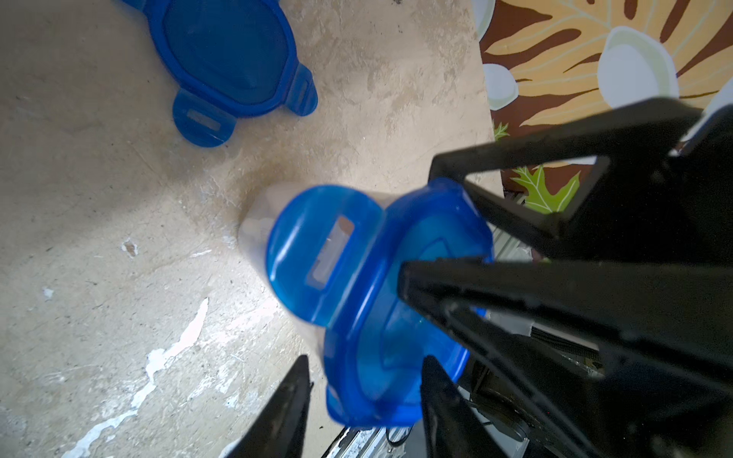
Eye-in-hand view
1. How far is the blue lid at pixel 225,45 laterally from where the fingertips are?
left 3.5 inches
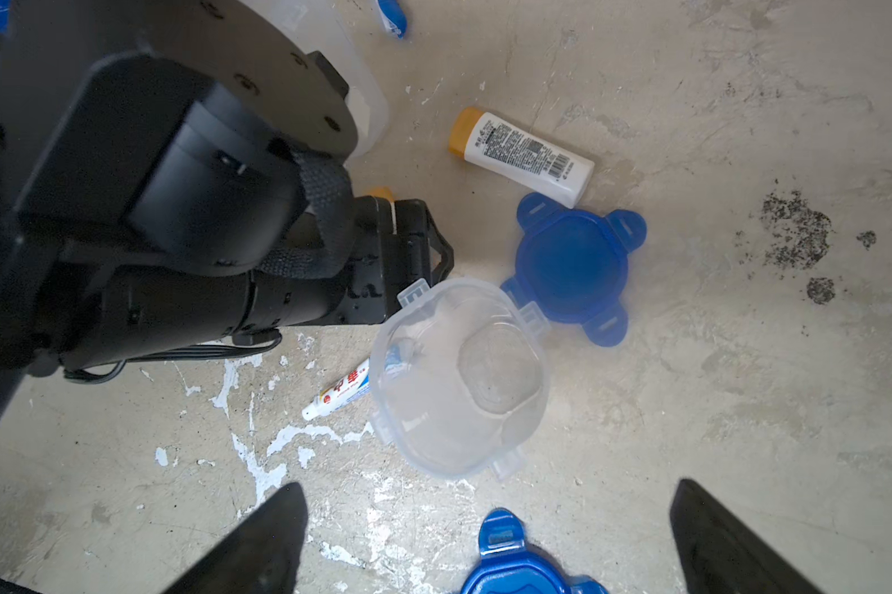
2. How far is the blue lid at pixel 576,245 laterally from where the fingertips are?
right 2.7 inches
